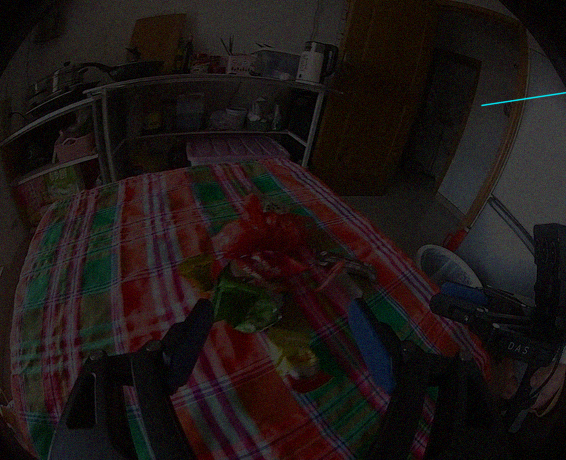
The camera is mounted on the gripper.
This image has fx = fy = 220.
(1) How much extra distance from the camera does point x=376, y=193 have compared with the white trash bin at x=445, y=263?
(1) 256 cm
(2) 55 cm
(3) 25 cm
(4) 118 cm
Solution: 4
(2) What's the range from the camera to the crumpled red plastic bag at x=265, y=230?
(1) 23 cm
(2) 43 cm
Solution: 1
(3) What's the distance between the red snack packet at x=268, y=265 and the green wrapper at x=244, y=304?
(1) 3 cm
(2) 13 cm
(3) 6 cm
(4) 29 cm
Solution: 3
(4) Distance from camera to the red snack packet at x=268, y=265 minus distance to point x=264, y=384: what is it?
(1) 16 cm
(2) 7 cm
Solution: 2
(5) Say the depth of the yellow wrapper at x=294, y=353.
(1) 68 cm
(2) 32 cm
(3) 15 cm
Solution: 3
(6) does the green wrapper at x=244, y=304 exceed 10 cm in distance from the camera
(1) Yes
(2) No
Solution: 1
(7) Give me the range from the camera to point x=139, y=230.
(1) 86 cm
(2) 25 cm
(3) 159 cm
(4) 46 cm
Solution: 2
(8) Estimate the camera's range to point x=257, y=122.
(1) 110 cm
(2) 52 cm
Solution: 1
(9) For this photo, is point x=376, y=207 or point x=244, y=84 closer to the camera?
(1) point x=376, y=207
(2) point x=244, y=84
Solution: 2
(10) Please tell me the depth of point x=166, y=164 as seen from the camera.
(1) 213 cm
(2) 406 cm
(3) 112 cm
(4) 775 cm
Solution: 3
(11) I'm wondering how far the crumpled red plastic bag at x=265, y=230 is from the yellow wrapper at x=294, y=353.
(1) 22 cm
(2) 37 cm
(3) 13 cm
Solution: 3
